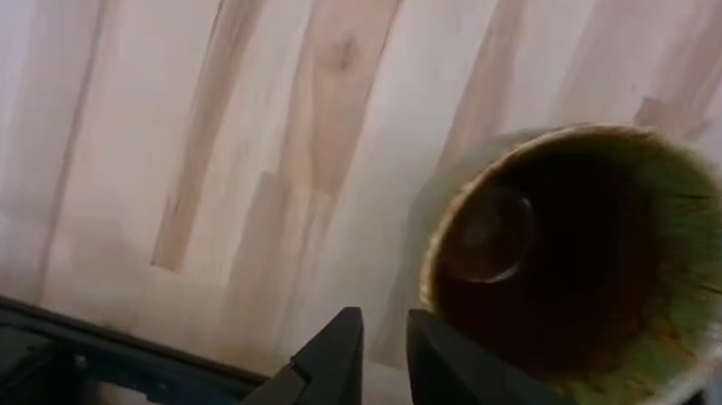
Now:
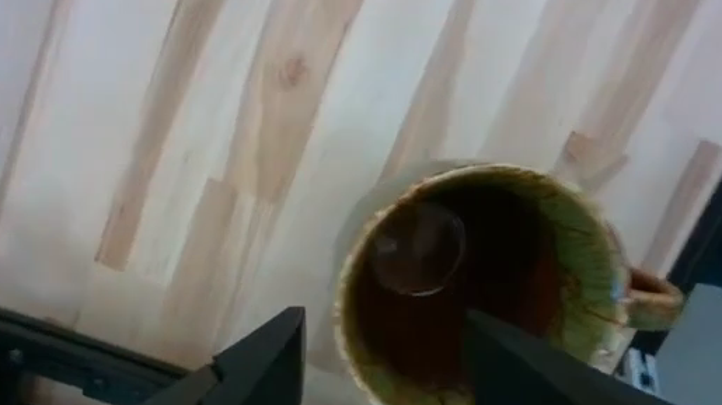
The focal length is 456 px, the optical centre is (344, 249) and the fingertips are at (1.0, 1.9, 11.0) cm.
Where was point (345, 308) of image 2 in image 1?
[430, 295]
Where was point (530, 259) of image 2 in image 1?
[617, 235]
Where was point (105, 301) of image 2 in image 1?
[163, 306]
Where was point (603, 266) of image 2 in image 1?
[717, 234]
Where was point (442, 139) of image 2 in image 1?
[504, 114]
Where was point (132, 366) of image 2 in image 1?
[194, 370]
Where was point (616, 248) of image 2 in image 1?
out of view
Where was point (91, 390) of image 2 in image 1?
[156, 395]
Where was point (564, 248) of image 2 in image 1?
[662, 219]
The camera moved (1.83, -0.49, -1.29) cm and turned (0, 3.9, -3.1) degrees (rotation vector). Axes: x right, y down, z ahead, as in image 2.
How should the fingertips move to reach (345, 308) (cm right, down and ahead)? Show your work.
In image 1: (430, 295)
Lens distortion: small
Without the rotation = (430, 295) rotated by (0, -3.9, 3.1) degrees = (396, 298)
Parallax in x = 396 - 345 = 51 px
Pixels from centre = 396 - 344 = 52 px
Depth = (focal length * move right - pixels from centre * move ahead) / parallax = (456 * 1.83 - 52 * (-1.29)) / 51 = (834.48 - (-67.08)) / 51 = 901.56 / 51 = 17.7 cm
Right of the camera = (x - centre x) * depth / focal length = (345 - 344) * 17.7 / 456 = 0.0 cm
Down from the camera = (y - centre y) * depth / focal length = (308 - 249) * 17.7 / 456 = 2.3 cm
From the fingertips = (right, down, depth) - fingertips = (0.0, 2.3, 17.7) - (1.0, 1.9, 11.0) = (-1.0, 0.4, 6.7) cm
Between the fingers? no
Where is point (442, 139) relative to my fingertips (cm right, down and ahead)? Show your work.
In image 1: (504, 114)
Lens distortion: small
Without the rotation = (504, 114) rotated by (0, -3.9, 3.1) degrees = (477, 125)
Parallax in x = 477 - 442 = 35 px
Pixels from centre = 477 - 344 = 133 px
Depth = (focal length * move right - pixels from centre * move ahead) / parallax = (456 * 1.83 - 133 * (-1.29)) / 35 = (834.48 - (-171.57)) / 35 = 1006.05 / 35 = 28.7 cm
Right of the camera = (x - centre x) * depth / focal length = (442 - 344) * 28.7 / 456 = 6.2 cm
Down from the camera = (y - centre y) * depth / focal length = (139 - 249) * 28.7 / 456 = -6.9 cm
From the fingertips = (right, down, depth) - fingertips = (6.2, -6.9, 28.7) - (1.0, 1.9, 11.0) = (5.2, -8.8, 17.7) cm
Between the fingers? no
